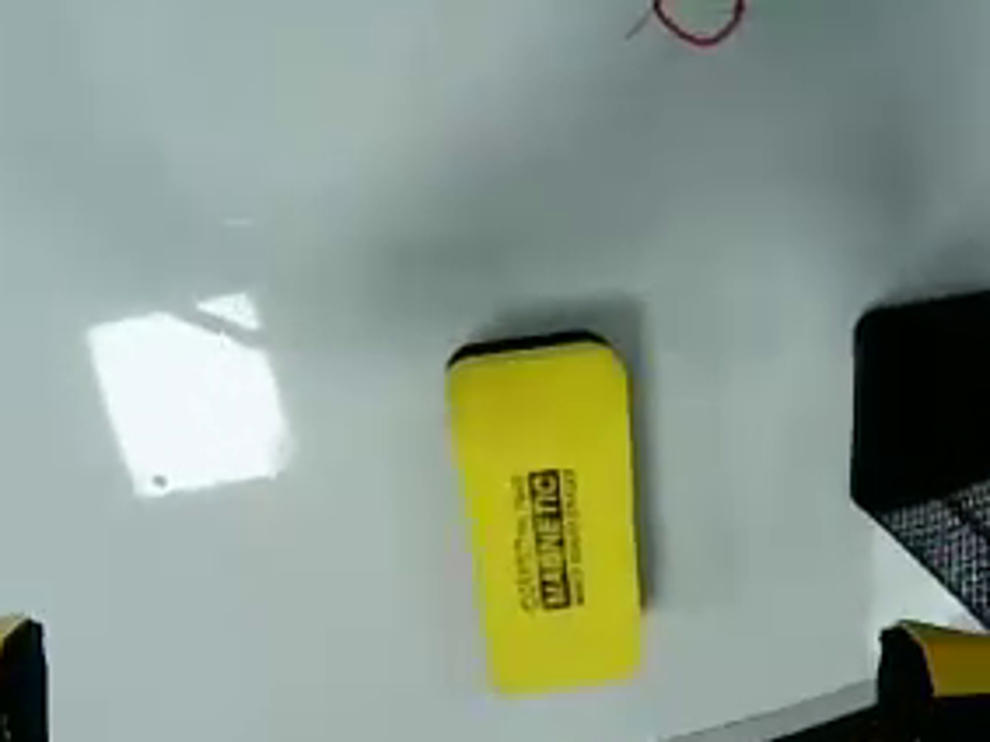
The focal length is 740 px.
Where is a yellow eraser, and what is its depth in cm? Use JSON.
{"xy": [540, 407], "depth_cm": 19.5}
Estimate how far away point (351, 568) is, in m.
0.231
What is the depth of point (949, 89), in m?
0.203
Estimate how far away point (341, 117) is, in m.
0.204
